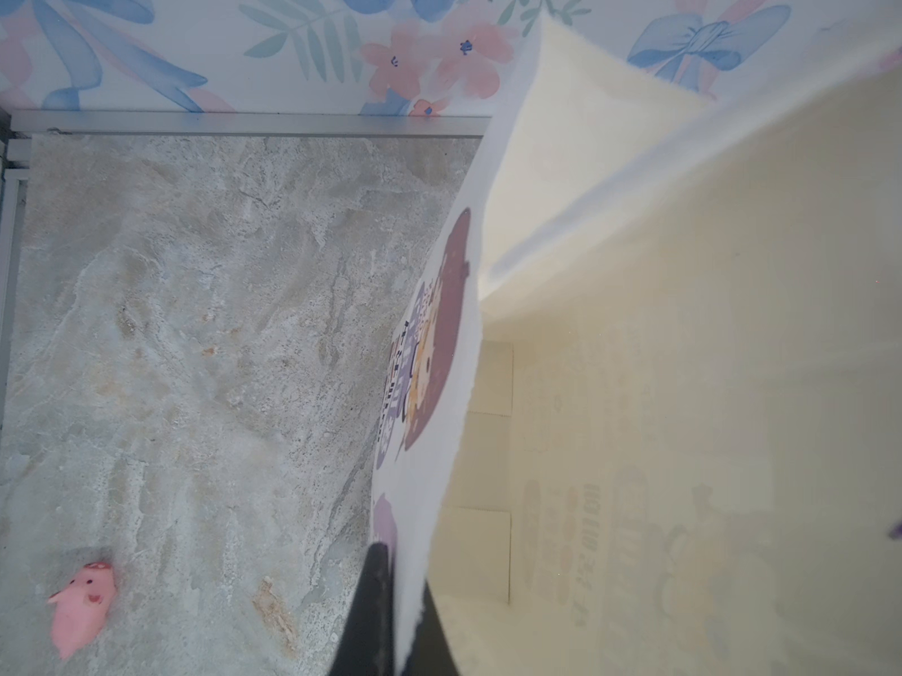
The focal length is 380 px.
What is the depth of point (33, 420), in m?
0.296
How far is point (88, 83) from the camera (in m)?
0.347
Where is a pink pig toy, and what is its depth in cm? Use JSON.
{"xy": [85, 599], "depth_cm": 25.5}
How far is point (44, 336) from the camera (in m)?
0.309
